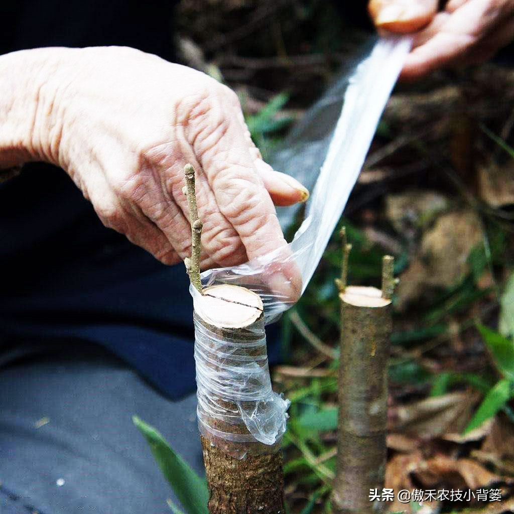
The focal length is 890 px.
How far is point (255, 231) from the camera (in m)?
0.349
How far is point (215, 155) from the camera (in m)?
0.348
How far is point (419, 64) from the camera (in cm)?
49.5
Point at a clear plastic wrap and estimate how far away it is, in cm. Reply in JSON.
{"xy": [282, 269], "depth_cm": 35.8}
